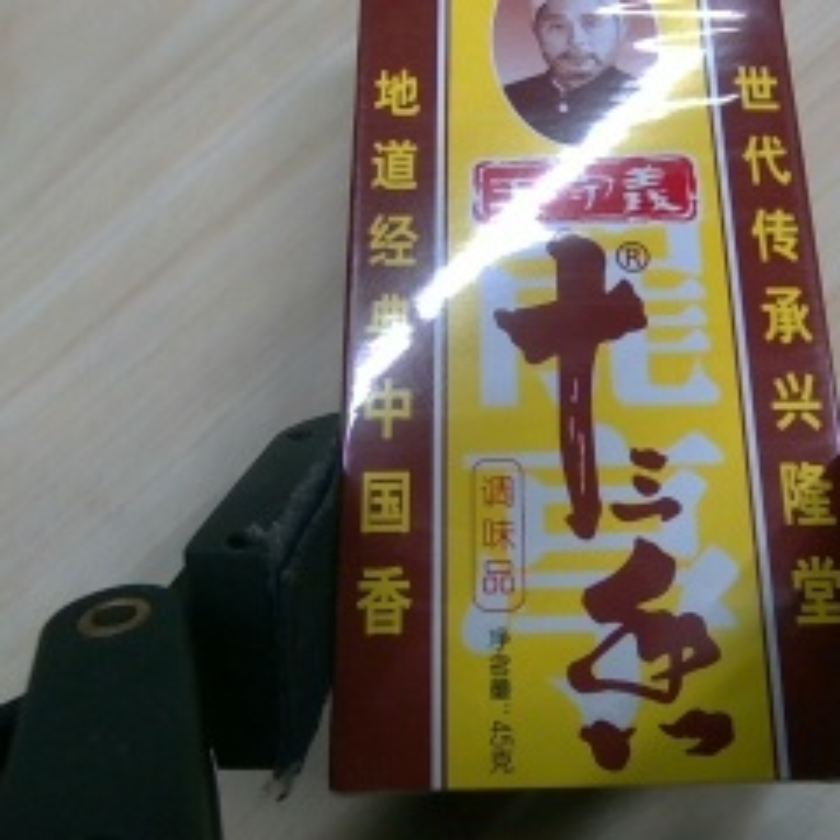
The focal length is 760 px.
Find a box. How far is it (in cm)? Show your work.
Location: (603, 621)
Edges: (348, 395), (834, 395)
Size in the image = 834 - 348 = 486 px
Actual size: about 5.5 cm
Depth = focal length * actual size / size in the image = 760 * 5.5 / 486 = 8.6 cm
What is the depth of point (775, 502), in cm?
8.2
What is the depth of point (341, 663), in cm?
7.8
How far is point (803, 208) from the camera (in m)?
0.091
